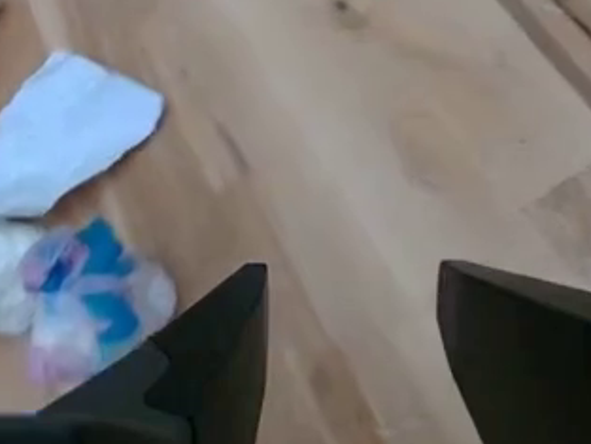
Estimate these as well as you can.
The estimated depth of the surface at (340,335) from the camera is 8.5 inches.
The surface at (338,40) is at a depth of 9.8 inches.
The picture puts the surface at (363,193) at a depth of 9.0 inches.
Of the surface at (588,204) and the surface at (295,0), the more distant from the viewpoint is the surface at (295,0).
